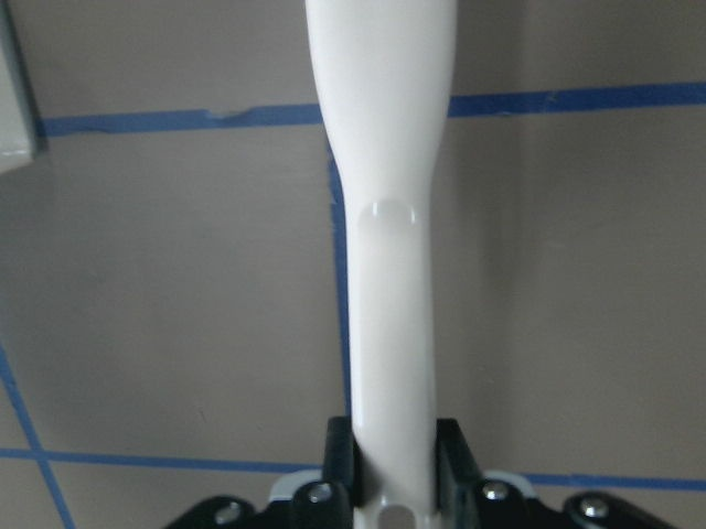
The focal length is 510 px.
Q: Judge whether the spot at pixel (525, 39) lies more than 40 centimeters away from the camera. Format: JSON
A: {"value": false}
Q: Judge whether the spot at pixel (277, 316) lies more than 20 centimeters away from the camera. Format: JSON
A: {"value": true}
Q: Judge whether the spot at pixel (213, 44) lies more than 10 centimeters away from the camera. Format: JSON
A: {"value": true}
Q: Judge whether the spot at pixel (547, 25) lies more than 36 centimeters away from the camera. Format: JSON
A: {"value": false}
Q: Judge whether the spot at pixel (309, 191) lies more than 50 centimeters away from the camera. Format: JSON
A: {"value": false}
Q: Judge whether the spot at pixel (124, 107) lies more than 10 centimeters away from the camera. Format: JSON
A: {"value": true}
